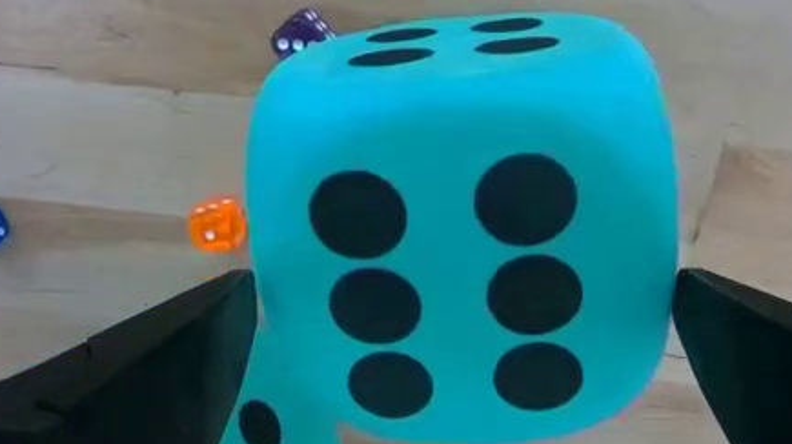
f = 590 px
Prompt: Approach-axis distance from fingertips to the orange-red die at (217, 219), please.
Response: 3.0 in.

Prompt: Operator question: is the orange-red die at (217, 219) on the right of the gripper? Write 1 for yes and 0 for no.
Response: 0

